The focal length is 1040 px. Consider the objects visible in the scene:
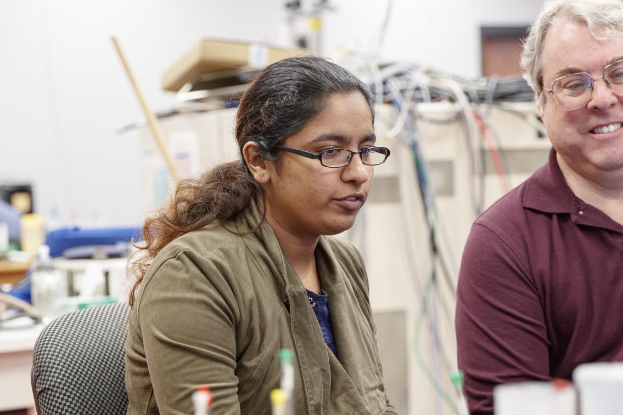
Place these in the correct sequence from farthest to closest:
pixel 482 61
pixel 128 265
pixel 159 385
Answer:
pixel 482 61
pixel 128 265
pixel 159 385

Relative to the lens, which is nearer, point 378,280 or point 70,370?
point 70,370

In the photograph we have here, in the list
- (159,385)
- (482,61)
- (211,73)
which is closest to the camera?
(159,385)

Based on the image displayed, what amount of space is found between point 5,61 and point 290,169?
517cm

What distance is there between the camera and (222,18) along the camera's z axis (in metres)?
6.49

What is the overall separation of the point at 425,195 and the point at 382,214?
144mm

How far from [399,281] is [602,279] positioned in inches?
63.6

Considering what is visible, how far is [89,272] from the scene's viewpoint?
2.74 metres

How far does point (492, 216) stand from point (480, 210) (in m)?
1.58

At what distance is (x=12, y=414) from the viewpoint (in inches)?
219

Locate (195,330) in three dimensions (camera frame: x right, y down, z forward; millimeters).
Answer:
(-140, 150, 1268)

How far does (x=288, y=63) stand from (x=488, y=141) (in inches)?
72.3

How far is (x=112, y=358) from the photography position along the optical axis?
1445 mm

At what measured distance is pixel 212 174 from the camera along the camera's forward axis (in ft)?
5.02

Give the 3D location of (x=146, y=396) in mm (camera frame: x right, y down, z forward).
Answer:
(-211, 242, 1338)

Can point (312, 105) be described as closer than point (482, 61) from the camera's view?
Yes

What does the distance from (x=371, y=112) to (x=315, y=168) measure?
5.2 inches

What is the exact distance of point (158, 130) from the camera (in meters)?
3.04

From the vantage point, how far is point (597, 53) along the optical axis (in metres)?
1.62

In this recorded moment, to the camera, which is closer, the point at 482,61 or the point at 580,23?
the point at 580,23

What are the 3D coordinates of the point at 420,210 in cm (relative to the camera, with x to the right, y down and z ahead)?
(34, 1, 319)

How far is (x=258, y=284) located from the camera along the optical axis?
138 centimetres

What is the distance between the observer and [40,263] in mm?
2941
